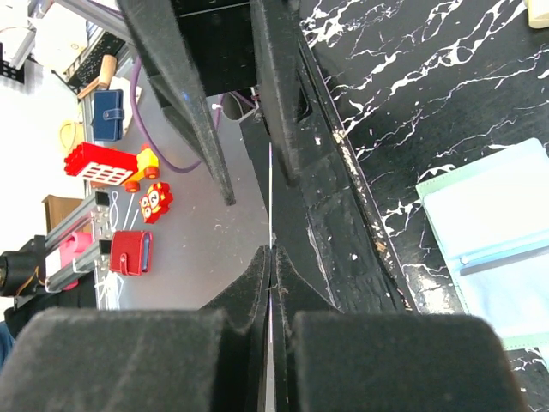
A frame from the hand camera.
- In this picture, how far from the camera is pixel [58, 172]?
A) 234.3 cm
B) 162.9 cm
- A
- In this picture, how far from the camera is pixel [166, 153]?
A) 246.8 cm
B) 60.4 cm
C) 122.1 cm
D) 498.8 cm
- B
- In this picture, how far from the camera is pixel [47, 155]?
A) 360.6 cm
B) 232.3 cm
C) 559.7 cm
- B
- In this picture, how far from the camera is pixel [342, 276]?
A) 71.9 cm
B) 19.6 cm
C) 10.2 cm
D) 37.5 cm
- D
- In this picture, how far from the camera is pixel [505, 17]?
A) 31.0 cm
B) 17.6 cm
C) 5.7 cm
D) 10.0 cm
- A
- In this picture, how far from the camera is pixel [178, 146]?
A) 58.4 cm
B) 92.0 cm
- A
